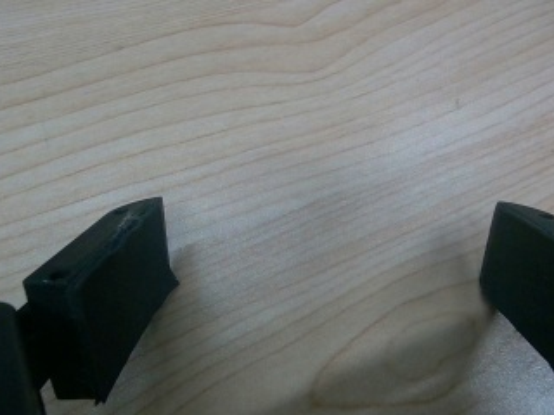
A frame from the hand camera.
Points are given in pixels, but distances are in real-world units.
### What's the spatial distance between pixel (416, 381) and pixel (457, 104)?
8.8 cm.

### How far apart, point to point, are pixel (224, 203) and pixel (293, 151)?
2.7 cm.

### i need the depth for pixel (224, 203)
10.9 cm.

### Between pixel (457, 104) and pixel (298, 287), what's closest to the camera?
Pixel (298, 287).

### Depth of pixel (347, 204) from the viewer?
10.8 cm.

